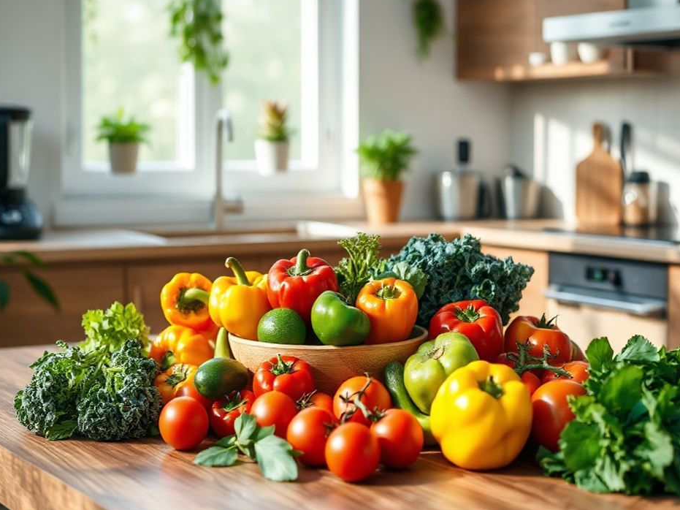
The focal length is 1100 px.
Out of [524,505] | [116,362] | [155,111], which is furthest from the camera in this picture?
[155,111]

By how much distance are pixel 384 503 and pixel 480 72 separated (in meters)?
3.73

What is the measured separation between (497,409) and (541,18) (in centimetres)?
331

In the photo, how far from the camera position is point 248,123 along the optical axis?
4.58 metres

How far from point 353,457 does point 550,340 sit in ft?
1.27

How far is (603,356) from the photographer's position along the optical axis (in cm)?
127

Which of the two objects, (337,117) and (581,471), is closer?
(581,471)

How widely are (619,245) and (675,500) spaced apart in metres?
2.43

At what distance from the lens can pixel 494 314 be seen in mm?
1450

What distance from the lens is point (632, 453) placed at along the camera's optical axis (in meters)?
1.16

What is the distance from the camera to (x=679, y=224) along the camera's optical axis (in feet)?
13.7

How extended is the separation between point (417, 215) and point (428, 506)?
3.73 metres

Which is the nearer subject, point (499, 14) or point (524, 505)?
point (524, 505)

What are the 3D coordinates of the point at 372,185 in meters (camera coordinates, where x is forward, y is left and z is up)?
(4.51, -0.14, 0.29)

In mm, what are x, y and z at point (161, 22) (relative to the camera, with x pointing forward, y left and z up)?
(4364, 710, 923)

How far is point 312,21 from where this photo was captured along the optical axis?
4650 mm

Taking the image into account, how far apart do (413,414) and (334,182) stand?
3.45 meters

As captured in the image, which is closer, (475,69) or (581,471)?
(581,471)

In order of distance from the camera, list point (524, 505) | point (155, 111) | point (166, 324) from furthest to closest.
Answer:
point (155, 111), point (166, 324), point (524, 505)

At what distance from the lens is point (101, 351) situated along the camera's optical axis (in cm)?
149

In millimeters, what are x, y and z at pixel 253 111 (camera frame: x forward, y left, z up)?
(4572, 361, 597)

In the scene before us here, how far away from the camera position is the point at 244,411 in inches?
52.9

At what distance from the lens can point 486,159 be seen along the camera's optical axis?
497cm
